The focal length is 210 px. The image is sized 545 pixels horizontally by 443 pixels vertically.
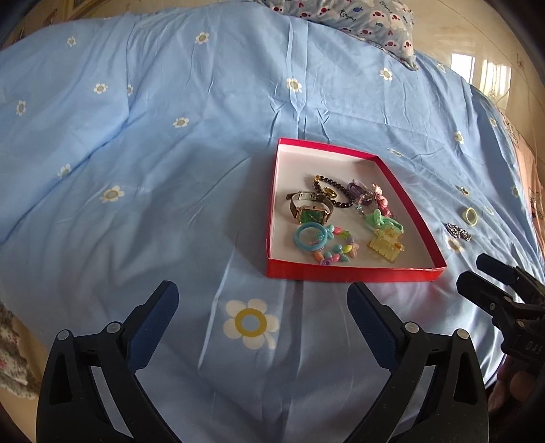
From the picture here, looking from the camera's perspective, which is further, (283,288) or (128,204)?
(128,204)

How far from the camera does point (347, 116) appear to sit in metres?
0.496

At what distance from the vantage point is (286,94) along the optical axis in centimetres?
47.8

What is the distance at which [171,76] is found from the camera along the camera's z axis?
0.488 meters

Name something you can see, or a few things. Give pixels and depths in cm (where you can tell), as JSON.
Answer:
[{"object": "red shallow box", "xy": [351, 272], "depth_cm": 17.7}, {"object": "green-faced watch", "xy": [312, 212], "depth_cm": 23.9}, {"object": "patterned pillow", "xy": [354, 17]}, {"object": "yellow ring", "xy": [471, 215]}, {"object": "blue ring", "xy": [308, 236]}, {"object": "dark bead bracelet", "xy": [336, 194]}]

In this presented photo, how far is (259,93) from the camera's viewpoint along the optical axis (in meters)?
0.490

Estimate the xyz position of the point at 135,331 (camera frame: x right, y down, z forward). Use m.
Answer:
(-0.048, 0.040, 0.061)

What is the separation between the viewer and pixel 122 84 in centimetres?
47.4

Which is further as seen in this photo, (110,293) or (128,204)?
(128,204)

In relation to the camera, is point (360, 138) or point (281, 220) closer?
point (281, 220)

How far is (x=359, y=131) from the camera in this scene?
488 millimetres

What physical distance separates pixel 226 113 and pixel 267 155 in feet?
0.801

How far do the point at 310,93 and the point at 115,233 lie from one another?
1.819ft

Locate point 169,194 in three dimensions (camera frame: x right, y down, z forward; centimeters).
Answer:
(-13.9, -4.4, 28.9)

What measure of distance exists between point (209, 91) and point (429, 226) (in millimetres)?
613

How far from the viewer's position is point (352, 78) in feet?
1.541

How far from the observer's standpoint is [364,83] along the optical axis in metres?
0.470

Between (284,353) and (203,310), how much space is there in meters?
0.076
